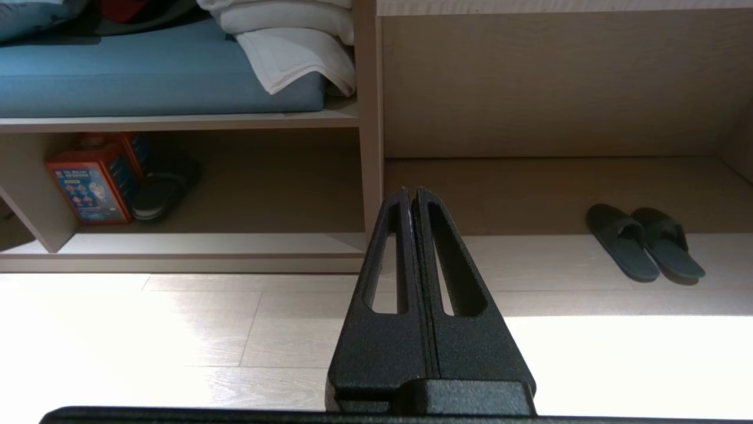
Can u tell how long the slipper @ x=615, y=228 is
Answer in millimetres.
I'd say 259 millimeters.
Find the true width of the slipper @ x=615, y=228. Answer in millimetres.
I'd say 110 millimeters.
